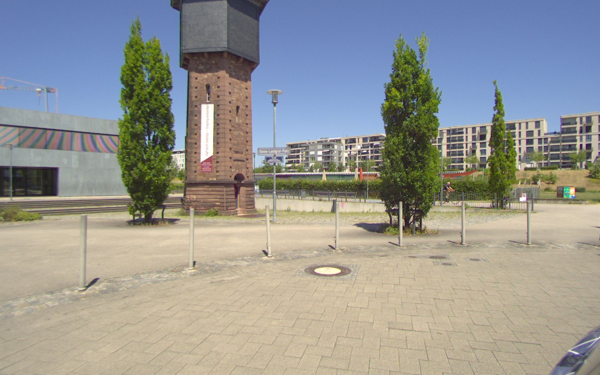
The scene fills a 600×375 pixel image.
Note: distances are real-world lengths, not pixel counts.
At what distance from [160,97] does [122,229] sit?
4360 millimetres

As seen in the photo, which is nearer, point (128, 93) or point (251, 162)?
point (128, 93)

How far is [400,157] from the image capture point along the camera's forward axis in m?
10.1

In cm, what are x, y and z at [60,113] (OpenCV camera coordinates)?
(-2465, -729, 3551)

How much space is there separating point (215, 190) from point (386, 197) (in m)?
18.9

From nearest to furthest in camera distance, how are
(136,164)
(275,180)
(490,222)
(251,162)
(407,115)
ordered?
1. (407,115)
2. (136,164)
3. (490,222)
4. (251,162)
5. (275,180)

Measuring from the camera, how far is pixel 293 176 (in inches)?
2321

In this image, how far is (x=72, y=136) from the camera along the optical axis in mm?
36410

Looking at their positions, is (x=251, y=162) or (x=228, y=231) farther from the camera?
(x=251, y=162)

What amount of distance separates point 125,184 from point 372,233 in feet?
26.7

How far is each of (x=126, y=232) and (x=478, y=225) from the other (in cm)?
1119

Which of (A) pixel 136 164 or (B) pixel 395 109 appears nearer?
(B) pixel 395 109

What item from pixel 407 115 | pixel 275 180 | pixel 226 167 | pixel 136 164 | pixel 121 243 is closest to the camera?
pixel 121 243

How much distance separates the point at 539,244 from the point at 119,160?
41.0ft

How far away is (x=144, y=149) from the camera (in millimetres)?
11348

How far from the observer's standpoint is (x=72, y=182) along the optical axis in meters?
36.3

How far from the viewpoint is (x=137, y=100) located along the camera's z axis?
1123 cm

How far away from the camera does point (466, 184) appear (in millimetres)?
33085

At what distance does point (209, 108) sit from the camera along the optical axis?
26.6 metres

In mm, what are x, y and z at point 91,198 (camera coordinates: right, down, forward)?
(-19760, 1021, 32783)

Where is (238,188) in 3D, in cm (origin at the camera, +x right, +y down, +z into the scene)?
(-506, 6, 2832)

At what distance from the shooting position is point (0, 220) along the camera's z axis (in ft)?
41.2

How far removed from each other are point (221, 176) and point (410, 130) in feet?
62.5
